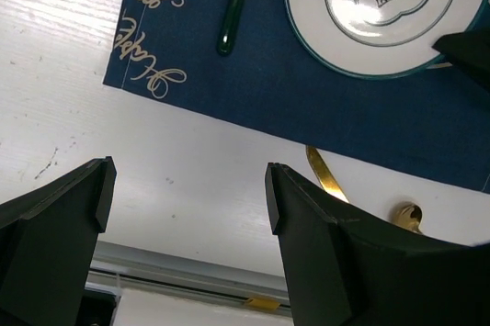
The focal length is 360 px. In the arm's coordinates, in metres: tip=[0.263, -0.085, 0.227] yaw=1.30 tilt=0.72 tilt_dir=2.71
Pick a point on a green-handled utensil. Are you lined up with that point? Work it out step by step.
Green-handled utensil: pixel (227, 36)
Going straight down, the gripper lands at: (167, 108)
Gap right in the picture ≈ 0.057 m
Gap up in the picture ≈ 0.071 m
Picture right, in the arm's axes = (cos(yaw), sin(yaw)) = (cos(1.30), sin(1.30)) = (0.267, 0.964)
Picture up, in the arm's axes = (-sin(yaw), cos(yaw)) = (-0.964, 0.267)
Move = gap right · picture right + gap up · picture up = 0.057 · (0.267, 0.964) + 0.071 · (-0.964, 0.267) = (-0.053, 0.074) m
Goal = tip + move = (0.263, -0.085) + (-0.053, 0.074) = (0.210, -0.011) m
Length of the move = √((-0.053)² + 0.074²) = 0.091 m
Lined up (within 0.02 m)? 0.091 ≥ 0.02, so no
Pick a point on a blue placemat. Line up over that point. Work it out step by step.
Blue placemat: pixel (426, 125)
Going straight down, the gripper lands at: (167, 108)
Gap right in the picture ≈ 0.281 m
Gap up in the picture ≈ -0.021 m
Picture right, in the arm's axes = (cos(yaw), sin(yaw)) = (cos(1.30), sin(1.30)) = (0.267, 0.964)
Picture up, in the arm's axes = (-sin(yaw), cos(yaw)) = (-0.964, 0.267)
Move = gap right · picture right + gap up · picture up = 0.281 · (0.267, 0.964) + (-0.021) · (-0.964, 0.267) = (0.095, 0.265) m
Goal = tip + move = (0.263, -0.085) + (0.095, 0.265) = (0.358, 0.180) m
Length of the move = √(0.095² + 0.265²) = 0.282 m
Lined up before the move (within 0.02 m)? 0.282 ≥ 0.02, so no
